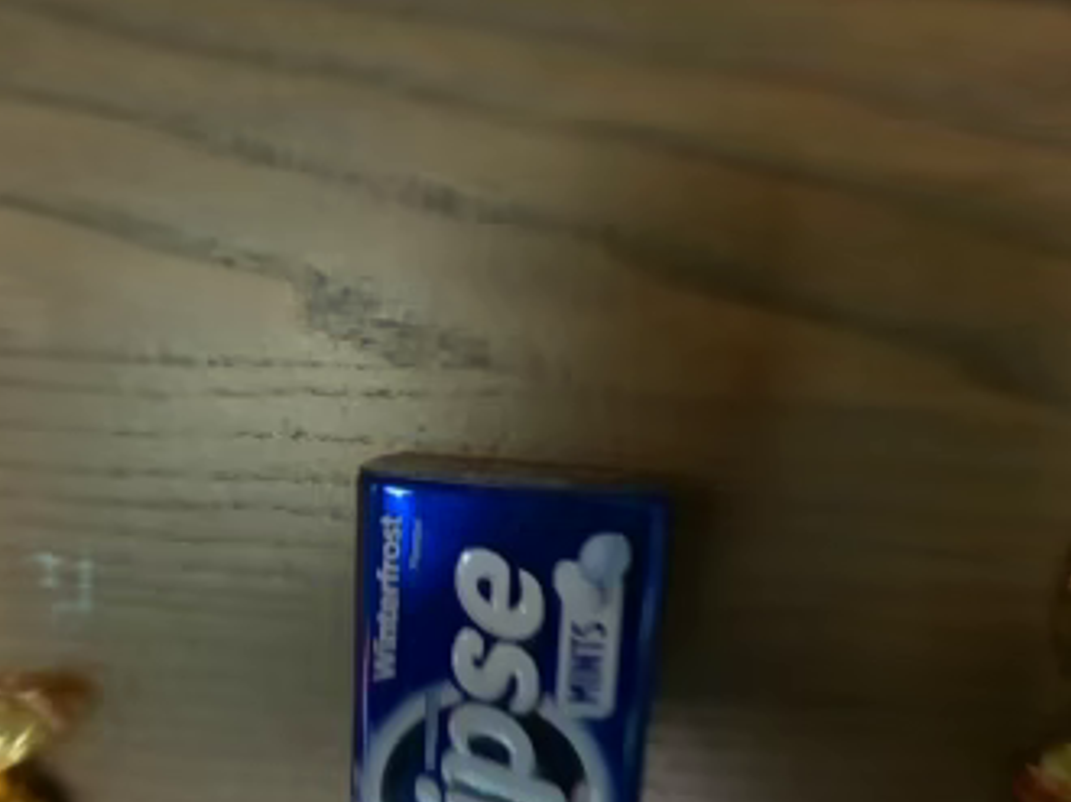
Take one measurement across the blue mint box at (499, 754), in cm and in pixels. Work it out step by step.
Actual size ≈ 3.6 cm
Edge pixels: (354, 742), (642, 766)
Size in pixels = √((642 - 354)² + (766 - 742)²) = 289 px
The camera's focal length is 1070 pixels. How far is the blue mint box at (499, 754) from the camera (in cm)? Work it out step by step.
Depth = focal length × actual size / size in pixels = 1070 × 3.6 / 289 = 13.3 cm
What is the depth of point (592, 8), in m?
0.144
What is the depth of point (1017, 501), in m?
0.153
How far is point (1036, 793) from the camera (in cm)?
15.3
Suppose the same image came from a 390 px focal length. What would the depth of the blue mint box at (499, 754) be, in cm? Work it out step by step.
Depth = focal length × actual size / size in pixels = 390 × 3.6 / 289 = 4.9 cm
